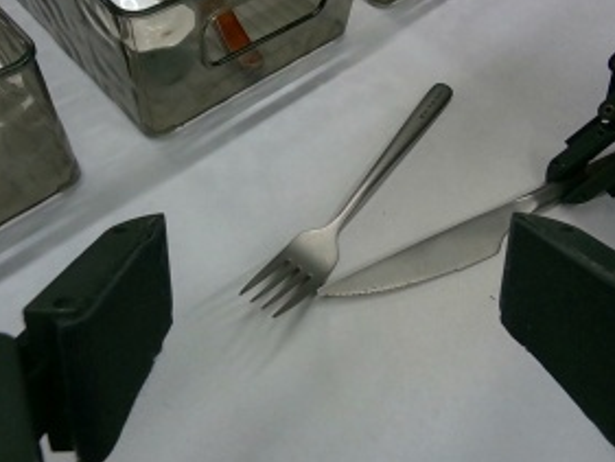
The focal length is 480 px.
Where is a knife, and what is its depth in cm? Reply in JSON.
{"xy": [462, 246], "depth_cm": 23.7}
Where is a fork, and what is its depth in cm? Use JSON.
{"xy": [298, 270], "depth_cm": 22.0}
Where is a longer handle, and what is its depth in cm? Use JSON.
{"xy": [427, 112], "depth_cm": 27.9}
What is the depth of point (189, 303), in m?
0.205
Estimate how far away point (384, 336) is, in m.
0.208
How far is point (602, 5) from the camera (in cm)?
36.4
